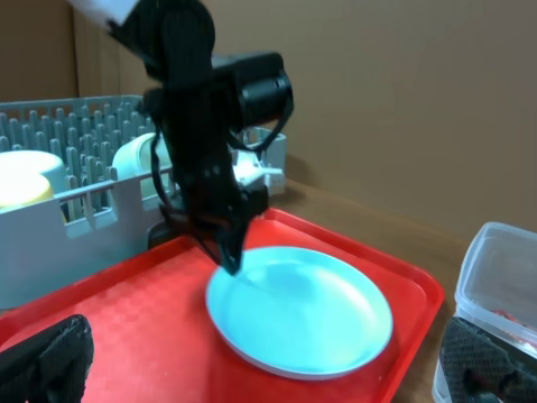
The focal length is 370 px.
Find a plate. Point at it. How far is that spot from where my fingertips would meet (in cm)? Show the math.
Where the fingertips would meet: at (265, 333), depth ≈ 9.5 cm
Plate: at (301, 314), depth ≈ 37.4 cm
Forward = object depth - fingertip depth = 37.4 - 9.5 = 27.9 cm
Right of the fingertips ≈ 3.5 cm
Down from the fingertips ≈ 8.3 cm
Distance = √(forward² + right² + down²) = √(27.9² + 3.5² + 8.3²) = 29.3 cm
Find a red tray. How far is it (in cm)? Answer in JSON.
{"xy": [164, 358], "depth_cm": 31.2}
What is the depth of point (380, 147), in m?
0.618
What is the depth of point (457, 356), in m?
0.087
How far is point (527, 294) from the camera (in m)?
0.379
